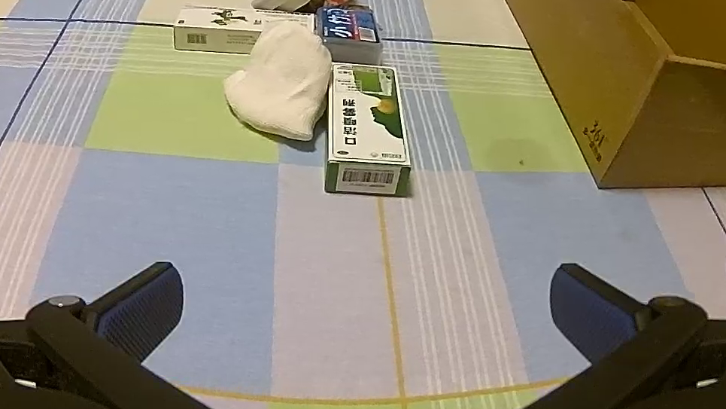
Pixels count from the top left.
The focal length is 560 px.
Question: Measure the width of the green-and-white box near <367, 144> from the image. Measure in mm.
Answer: It measures about 53 millimetres.

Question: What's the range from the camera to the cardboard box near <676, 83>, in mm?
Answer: Around 354 millimetres.

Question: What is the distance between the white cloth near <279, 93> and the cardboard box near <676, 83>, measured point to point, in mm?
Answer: Straight line: 289 millimetres.

